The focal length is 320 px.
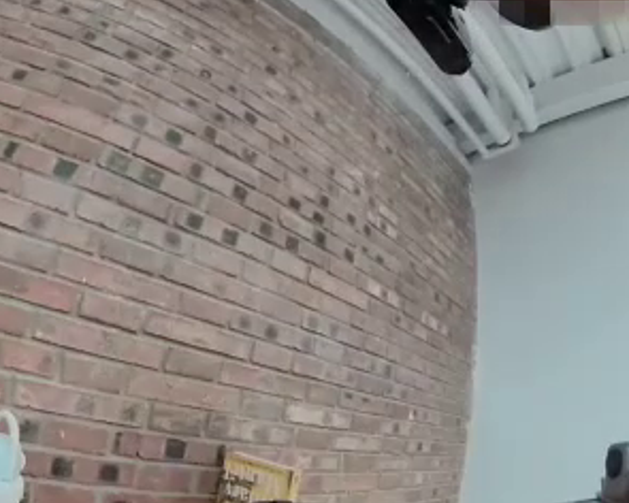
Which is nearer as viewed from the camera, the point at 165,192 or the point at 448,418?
the point at 165,192

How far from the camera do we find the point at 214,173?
2.391ft

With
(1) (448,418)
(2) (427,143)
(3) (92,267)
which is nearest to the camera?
(3) (92,267)

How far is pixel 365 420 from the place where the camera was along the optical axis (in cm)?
83.3

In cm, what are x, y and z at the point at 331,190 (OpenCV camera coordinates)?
(5.0, -17.8, 98.1)

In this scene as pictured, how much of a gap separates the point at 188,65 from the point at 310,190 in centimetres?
45.2

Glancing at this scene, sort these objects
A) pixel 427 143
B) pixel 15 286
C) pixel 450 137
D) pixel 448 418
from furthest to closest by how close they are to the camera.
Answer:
pixel 450 137, pixel 427 143, pixel 448 418, pixel 15 286

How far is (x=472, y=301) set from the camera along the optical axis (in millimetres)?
1496

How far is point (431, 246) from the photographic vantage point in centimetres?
132.1

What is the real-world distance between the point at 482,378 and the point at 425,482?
0.585 m

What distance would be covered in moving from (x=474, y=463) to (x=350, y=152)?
4.459ft

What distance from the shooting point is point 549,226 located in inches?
57.06

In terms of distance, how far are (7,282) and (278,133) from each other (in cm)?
73.4

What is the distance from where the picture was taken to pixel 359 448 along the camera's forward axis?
79.1cm

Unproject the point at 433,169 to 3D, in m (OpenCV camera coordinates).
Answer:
(0.548, -0.392, 1.534)

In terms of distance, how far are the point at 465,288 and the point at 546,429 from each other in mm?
700

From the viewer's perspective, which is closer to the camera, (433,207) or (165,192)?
(165,192)

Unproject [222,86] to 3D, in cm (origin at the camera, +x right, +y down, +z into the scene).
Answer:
(-22.1, -43.9, 82.4)

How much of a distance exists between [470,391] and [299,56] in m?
1.482

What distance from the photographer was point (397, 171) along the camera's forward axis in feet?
4.201

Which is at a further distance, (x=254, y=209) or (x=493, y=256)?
(x=493, y=256)

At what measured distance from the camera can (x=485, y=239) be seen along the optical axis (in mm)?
1664

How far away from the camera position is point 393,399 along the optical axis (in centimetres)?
93.7
